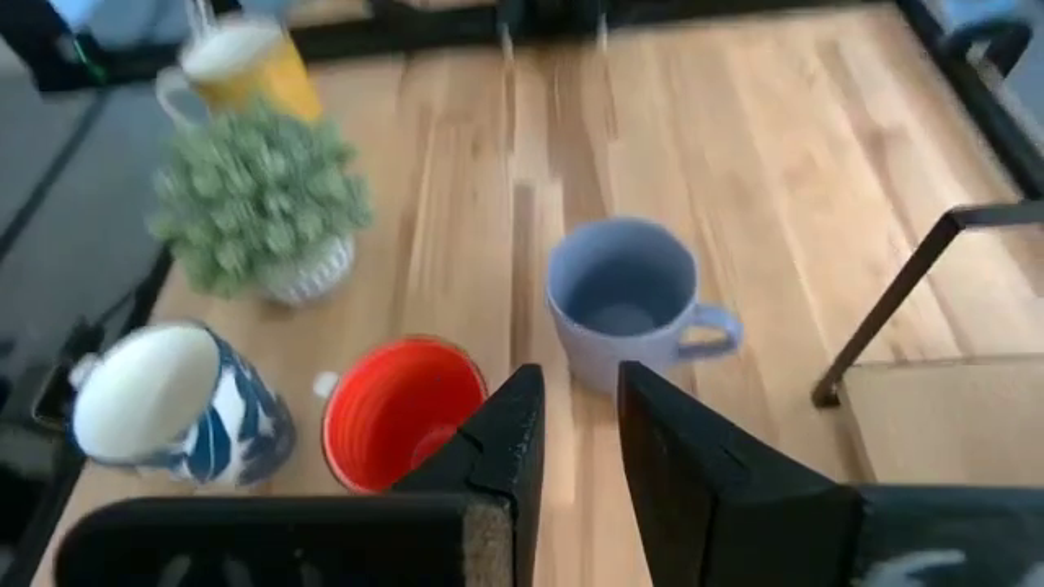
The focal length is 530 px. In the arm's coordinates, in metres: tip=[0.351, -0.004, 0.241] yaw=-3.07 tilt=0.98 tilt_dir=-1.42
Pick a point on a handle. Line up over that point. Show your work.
Handle: at (712, 317)
Where the gripper would land: (600, 567)
Error right in the image ≈ 0.072 m
Error up in the image ≈ 0.114 m
Image right, in the arm's axes = (cos(yaw), sin(yaw)) = (cos(-3.07), sin(-3.07)) = (-0.997, -0.072)
Image up, in the arm's axes = (-sin(yaw), cos(yaw)) = (0.072, -0.997)
Move = error right × image right + error up × image up = 0.072 × (-0.997, -0.072) + 0.114 × (0.072, -0.997) = (-0.064, -0.119) m
Target = tip + move = (0.351, -0.004) + (-0.064, -0.119) = (0.287, -0.123) m
Distance to move = √((-0.064)² + (-0.119)²) = 0.135 m
Lined up already (within 0.02 m)? 0.135 ≥ 0.02, so no
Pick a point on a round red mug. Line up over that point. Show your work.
Round red mug: at (408, 397)
Where the gripper would land: (600, 567)
Error right in the image ≈ -0.108 m
Error up in the image ≈ 0.085 m
Image right, in the arm's axes = (cos(yaw), sin(yaw)) = (cos(-3.07), sin(-3.07)) = (-0.997, -0.072)
Image up, in the arm's axes = (-sin(yaw), cos(yaw)) = (0.072, -0.997)
Move = error right × image right + error up × image up = -0.108 × (-0.997, -0.072) + 0.085 × (0.072, -0.997) = (0.114, -0.077) m
Target = tip + move = (0.351, -0.004) + (0.114, -0.077) = (0.465, -0.081) m
Distance to move = √(0.114² + (-0.077)²) = 0.138 m
Lined up already (within 0.02 m)? 0.138 ≥ 0.02, so no
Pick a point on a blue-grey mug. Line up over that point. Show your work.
Blue-grey mug: at (625, 307)
Where the gripper would land: (600, 567)
Error right in the image ≈ 0.031 m
Error up in the image ≈ 0.171 m
Image right, in the arm's axes = (cos(yaw), sin(yaw)) = (cos(-3.07), sin(-3.07)) = (-0.997, -0.072)
Image up, in the arm's axes = (-sin(yaw), cos(yaw)) = (0.072, -0.997)
Move = error right × image right + error up × image up = 0.031 × (-0.997, -0.072) + 0.171 × (0.072, -0.997) = (-0.019, -0.173) m
Target = tip + move = (0.351, -0.004) + (-0.019, -0.173) = (0.332, -0.177) m
Distance to move = √((-0.019)² + (-0.173)²) = 0.174 m
Lined up already (within 0.02 m)? 0.174 ≥ 0.02, so no
